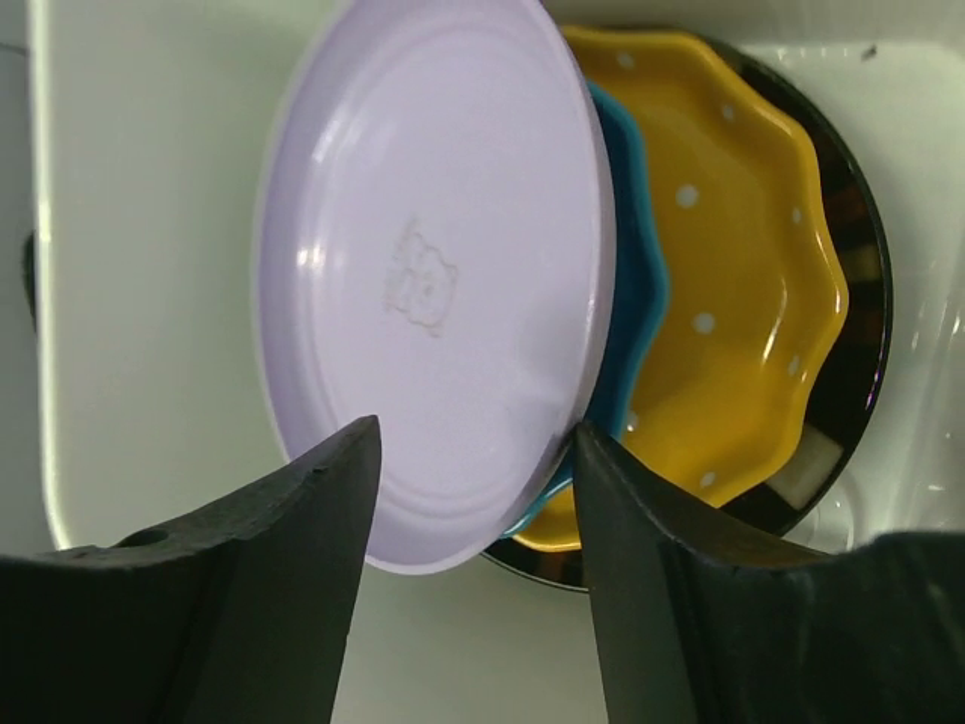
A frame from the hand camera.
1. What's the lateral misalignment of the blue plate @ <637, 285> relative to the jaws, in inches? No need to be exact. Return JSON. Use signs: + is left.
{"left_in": -2}
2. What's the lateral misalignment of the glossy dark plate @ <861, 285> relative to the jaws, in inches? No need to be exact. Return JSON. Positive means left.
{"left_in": -5}
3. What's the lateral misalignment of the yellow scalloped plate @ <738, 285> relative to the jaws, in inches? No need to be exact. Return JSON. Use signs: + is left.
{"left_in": -3}
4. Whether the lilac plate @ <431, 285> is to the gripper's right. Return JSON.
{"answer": false}
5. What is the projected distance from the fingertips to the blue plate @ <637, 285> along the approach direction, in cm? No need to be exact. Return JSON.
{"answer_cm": 4}
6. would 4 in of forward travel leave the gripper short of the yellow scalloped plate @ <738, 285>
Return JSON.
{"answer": false}
